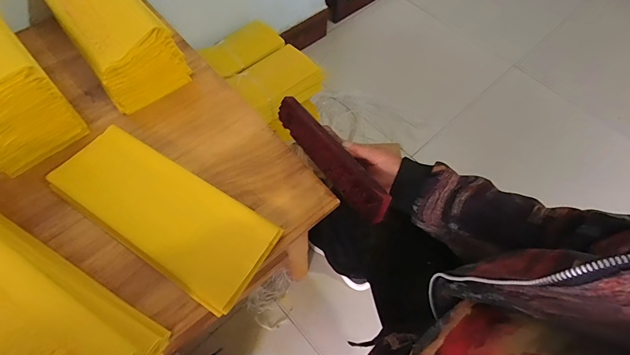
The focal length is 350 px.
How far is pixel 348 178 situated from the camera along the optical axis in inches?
17.51

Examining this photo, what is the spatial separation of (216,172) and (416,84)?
1.455 metres

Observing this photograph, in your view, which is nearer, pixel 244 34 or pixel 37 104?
pixel 37 104

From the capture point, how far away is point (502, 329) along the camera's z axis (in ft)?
0.851

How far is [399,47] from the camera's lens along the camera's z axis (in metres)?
1.558

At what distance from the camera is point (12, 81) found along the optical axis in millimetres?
423

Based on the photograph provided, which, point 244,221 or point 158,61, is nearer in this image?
point 244,221

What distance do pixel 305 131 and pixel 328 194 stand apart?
9.9 cm

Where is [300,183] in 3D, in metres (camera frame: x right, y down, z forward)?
(-0.021, 0.009, 0.519)

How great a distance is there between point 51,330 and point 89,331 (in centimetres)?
3.3

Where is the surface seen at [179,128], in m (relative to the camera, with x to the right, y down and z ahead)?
(-0.219, -0.078, 0.559)

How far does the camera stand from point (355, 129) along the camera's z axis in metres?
1.120

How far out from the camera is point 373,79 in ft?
5.671

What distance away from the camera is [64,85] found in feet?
1.978

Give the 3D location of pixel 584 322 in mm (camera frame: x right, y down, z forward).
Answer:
(156, 84, 200)

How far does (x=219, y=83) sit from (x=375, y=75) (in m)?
1.240

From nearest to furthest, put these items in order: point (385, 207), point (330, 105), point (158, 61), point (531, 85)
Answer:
point (385, 207) < point (158, 61) < point (330, 105) < point (531, 85)

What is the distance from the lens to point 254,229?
17.97 inches

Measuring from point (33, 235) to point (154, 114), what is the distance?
0.241 m

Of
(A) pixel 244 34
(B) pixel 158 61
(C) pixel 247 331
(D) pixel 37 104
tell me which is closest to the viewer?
(D) pixel 37 104

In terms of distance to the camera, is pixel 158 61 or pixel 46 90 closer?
pixel 46 90

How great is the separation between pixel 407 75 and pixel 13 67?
1555mm

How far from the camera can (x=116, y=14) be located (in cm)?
53.8
